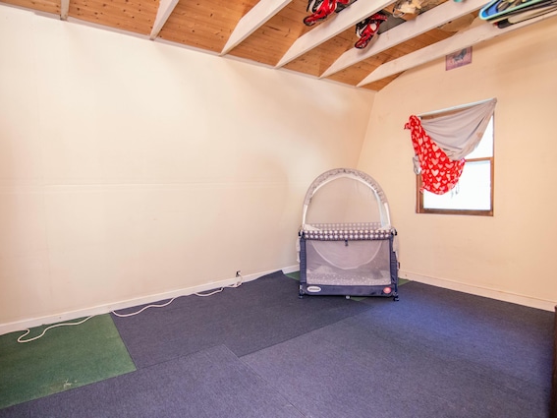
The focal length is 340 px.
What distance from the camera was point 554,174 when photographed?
11.5 ft

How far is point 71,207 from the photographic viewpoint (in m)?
3.21

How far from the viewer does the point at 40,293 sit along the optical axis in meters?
3.17

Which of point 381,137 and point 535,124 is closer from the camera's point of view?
point 535,124

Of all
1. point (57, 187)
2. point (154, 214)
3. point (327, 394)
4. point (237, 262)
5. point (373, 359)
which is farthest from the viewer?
point (237, 262)

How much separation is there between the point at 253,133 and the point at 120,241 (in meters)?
1.97

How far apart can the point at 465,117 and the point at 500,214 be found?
1221 mm

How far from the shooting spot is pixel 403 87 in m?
4.83

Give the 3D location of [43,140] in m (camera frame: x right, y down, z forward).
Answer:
(-2.09, -0.61, 2.95)

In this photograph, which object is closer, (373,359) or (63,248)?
(373,359)

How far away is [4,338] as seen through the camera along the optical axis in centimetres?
293

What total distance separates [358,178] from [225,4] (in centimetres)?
254

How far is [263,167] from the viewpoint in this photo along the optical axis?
441 cm

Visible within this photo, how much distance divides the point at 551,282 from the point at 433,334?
159cm

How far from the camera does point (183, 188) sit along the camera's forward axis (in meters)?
3.84

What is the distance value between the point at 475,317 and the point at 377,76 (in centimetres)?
313

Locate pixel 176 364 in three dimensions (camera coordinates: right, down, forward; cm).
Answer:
(-78, 118, 253)

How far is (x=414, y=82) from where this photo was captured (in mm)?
4684

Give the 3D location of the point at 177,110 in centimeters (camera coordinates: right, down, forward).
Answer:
(-107, -104, 353)

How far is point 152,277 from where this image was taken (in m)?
3.88

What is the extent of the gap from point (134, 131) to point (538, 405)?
385cm

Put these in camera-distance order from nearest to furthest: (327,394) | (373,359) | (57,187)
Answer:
(327,394)
(373,359)
(57,187)

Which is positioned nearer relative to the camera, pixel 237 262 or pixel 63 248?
pixel 63 248
